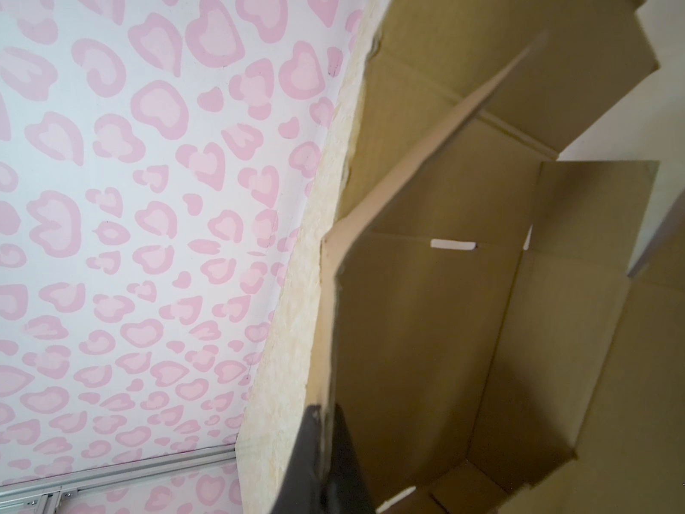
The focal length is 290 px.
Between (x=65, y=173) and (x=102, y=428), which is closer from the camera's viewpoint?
(x=65, y=173)

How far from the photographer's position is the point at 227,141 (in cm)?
44.9

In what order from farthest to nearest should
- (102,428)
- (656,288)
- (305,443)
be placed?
(102,428)
(656,288)
(305,443)

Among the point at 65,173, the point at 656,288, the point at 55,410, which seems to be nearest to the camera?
the point at 656,288

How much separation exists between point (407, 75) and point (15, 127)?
51.2 cm

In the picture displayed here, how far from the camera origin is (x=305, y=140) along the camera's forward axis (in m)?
0.499

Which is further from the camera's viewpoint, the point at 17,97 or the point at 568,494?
the point at 17,97

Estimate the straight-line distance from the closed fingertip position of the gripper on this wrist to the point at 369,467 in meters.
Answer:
0.081

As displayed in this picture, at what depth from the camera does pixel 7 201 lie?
0.367 meters

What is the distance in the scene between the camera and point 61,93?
34.2 centimetres

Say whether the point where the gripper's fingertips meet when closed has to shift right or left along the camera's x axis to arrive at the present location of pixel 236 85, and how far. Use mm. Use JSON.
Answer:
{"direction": "left", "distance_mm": 150}

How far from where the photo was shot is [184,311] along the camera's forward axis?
55.3 centimetres

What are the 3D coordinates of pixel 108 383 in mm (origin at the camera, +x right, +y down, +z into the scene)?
(-483, 243, 555)

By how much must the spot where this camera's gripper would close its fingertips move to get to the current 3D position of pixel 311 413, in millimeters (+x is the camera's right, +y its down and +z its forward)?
(-1, -7, -8)

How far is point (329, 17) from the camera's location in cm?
43.0

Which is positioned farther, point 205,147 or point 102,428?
point 102,428

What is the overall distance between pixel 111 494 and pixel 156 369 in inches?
13.16

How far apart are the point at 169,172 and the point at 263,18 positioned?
25.0cm

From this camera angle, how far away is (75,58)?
33.4 centimetres

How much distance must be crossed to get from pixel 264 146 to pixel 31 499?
85.0 centimetres

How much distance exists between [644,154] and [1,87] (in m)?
0.609

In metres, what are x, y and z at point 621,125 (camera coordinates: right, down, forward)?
(0.153, -0.068, 0.172)

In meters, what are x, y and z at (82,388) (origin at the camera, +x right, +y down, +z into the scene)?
(-0.521, 0.247, 0.536)

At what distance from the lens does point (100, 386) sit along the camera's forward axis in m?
0.550

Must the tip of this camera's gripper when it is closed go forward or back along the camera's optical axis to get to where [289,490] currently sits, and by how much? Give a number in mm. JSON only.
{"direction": "back", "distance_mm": 33}

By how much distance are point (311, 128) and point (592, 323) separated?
449 millimetres

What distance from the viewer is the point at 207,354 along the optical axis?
2.049 ft
